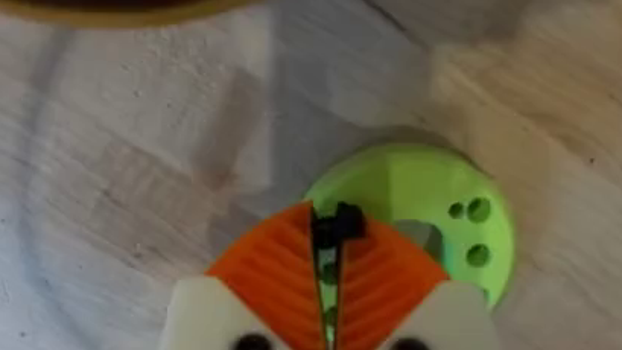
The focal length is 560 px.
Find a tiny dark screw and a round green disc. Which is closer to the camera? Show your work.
Tiny dark screw: pixel (344, 225), depth ~ 18.6 cm
Round green disc: pixel (441, 218), depth ~ 21.6 cm
Compare the depths: 18.6 < 21.6
Answer: tiny dark screw
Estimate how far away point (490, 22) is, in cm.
20.8
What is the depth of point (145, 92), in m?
0.204
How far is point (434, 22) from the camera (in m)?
0.206
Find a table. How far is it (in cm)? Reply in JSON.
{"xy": [9, 256], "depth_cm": 21.9}
